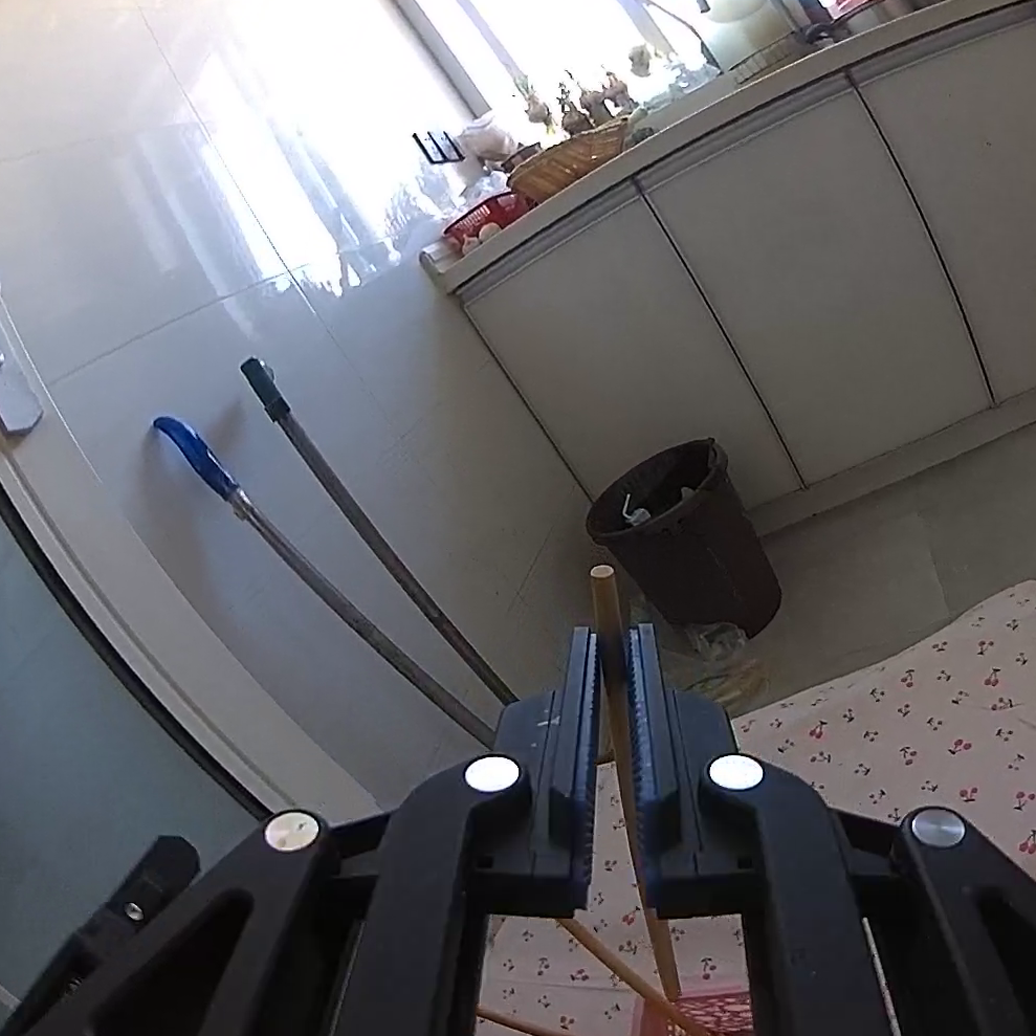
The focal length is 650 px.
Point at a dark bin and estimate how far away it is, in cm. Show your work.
Location: (700, 564)
Edge pixels: (631, 575), (751, 525)
Size in the image = √((751 − 631)² + (575 − 525)²) = 130 px
True size ≈ 21.2 cm
Distance from the camera = focal length × true size ÷ size in the image = 650 × 21.2 ÷ 130 = 106.0 cm
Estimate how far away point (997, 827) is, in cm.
32.9
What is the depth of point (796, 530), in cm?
124.8
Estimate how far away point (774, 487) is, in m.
1.226
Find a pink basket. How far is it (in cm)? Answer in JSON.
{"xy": [723, 1008], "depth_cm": 25.9}
